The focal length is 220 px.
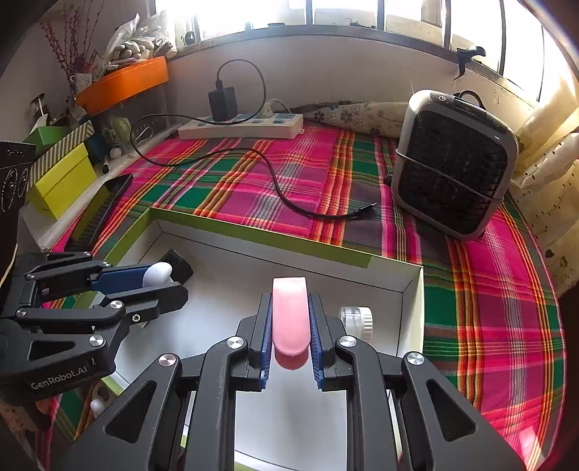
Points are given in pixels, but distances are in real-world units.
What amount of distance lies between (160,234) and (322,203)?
0.580ft

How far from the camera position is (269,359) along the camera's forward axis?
7.9cm

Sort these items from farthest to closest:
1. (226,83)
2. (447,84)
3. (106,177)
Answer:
(226,83) → (106,177) → (447,84)

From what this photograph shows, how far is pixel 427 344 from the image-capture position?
12.7cm

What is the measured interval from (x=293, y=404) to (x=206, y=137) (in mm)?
446

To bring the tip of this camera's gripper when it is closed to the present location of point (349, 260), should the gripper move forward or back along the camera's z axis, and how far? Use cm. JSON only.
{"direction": "forward", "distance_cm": 1.9}

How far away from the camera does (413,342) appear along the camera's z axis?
0.10 metres

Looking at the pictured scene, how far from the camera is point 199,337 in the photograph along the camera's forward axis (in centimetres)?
14.0

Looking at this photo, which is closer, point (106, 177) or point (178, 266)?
point (178, 266)

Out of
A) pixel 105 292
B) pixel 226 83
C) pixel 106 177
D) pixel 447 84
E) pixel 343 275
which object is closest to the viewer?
pixel 105 292

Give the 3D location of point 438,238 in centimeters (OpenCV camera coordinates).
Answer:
(15.6, -0.5, 19.2)

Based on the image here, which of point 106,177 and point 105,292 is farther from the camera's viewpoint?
point 106,177

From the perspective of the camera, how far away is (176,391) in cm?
5.8

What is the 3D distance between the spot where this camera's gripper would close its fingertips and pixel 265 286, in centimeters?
4.1

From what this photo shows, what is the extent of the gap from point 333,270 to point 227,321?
8.6cm

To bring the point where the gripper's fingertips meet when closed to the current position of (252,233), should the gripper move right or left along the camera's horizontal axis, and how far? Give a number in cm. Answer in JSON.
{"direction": "left", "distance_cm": 2.7}

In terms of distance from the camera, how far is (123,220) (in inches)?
9.31

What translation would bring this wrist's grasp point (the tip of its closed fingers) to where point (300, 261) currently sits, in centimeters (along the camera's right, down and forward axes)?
(0.9, -2.3, 3.7)

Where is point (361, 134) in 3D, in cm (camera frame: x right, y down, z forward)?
(13.9, -20.4, 36.7)

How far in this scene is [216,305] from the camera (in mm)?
157

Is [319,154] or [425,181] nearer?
[425,181]

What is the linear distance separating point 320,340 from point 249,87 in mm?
518

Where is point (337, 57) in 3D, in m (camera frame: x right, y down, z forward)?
(0.098, -0.363, 0.315)

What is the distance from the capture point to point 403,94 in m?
0.32

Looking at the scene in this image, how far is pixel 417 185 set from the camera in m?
0.18

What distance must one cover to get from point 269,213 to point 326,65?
1.169 feet

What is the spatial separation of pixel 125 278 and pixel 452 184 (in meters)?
0.27
